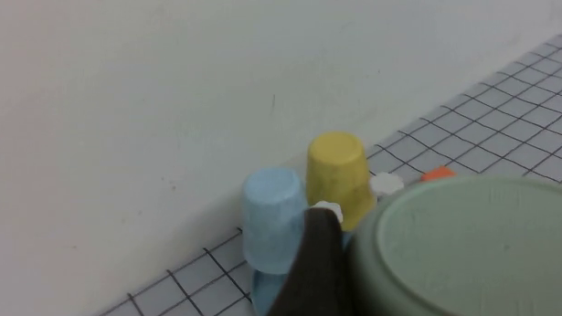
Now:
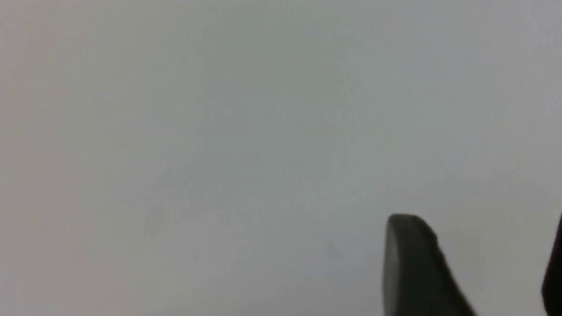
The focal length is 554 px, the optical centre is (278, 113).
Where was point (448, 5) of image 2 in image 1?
out of view
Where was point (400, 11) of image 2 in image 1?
out of view
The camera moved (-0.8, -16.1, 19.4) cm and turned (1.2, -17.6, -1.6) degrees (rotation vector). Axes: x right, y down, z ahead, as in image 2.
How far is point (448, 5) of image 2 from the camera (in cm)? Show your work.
In image 1: out of view, so can't triangulate
Depth ≈ 31.4 cm
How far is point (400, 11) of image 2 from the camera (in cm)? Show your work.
In image 1: out of view, so can't triangulate
Depth ≈ 30.8 cm
